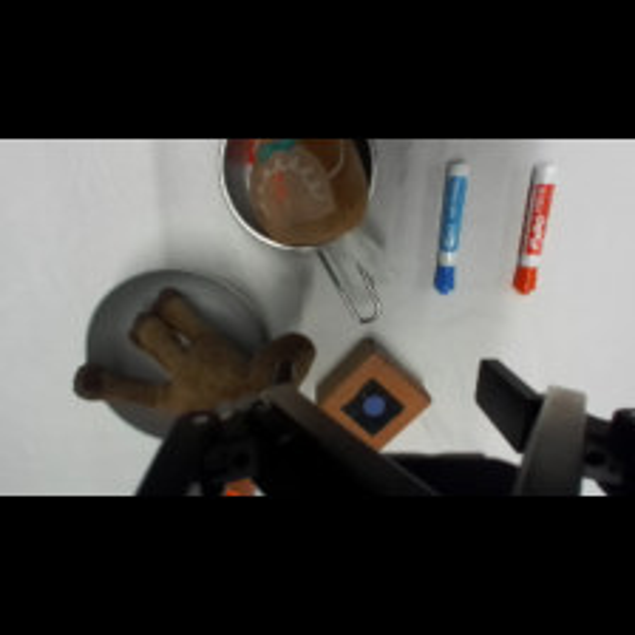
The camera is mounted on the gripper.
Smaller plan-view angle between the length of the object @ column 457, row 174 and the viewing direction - 2°
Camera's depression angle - 75°
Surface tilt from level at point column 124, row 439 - 0°
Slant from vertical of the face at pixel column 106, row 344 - 17°
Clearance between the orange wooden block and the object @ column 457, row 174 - 8 cm
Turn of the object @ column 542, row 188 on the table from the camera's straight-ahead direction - 4°
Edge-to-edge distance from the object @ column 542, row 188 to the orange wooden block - 14 cm
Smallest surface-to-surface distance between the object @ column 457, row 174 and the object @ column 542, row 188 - 6 cm
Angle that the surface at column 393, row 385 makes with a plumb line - 90°
